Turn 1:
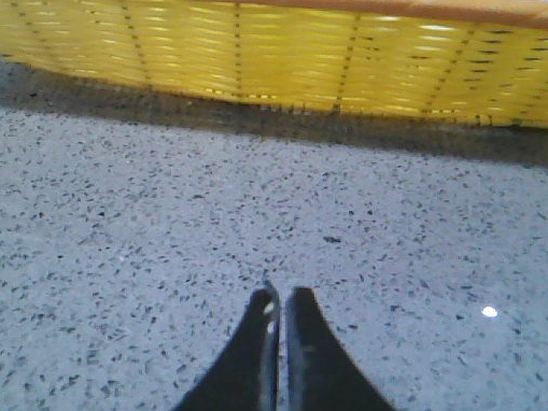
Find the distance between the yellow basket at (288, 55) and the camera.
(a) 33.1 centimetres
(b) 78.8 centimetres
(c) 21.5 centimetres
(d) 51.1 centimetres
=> (c)
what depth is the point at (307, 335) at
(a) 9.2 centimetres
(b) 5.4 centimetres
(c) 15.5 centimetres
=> (a)
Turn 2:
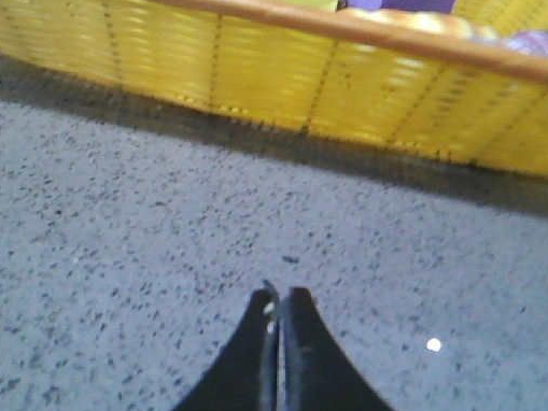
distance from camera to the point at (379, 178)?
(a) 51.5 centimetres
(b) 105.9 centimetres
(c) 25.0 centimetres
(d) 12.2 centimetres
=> (c)
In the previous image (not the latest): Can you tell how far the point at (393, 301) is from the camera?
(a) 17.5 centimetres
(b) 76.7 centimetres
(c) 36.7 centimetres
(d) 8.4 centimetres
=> (a)
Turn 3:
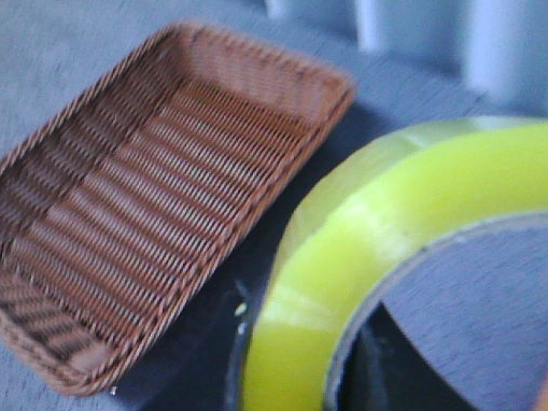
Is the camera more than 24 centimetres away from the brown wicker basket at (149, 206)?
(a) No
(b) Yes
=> (b)
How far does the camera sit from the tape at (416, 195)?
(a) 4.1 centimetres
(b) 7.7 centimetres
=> (b)
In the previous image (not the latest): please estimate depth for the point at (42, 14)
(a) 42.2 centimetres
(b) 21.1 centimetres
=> (b)
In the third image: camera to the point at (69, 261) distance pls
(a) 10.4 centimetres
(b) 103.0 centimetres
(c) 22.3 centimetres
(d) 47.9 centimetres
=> (d)
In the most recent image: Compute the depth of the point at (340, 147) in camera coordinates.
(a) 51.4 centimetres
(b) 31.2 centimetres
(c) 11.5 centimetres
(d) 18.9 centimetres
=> (a)
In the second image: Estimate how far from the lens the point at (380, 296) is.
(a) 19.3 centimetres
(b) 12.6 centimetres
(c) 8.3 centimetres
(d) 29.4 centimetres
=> (a)
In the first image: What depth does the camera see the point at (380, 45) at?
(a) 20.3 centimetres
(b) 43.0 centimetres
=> (a)
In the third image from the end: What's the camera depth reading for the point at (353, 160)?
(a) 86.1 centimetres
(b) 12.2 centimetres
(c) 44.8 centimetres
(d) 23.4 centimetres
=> (d)
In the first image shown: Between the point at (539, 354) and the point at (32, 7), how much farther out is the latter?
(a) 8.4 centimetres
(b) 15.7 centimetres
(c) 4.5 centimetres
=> (c)
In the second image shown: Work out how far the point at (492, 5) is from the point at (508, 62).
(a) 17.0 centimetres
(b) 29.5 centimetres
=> (b)
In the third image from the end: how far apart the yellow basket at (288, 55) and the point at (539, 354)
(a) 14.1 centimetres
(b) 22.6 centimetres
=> (a)
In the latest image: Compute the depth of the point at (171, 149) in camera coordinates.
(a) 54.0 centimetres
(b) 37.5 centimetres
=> (a)
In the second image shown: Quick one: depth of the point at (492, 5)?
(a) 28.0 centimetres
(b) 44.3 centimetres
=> (b)
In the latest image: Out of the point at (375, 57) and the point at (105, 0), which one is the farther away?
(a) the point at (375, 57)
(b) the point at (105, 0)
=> (b)
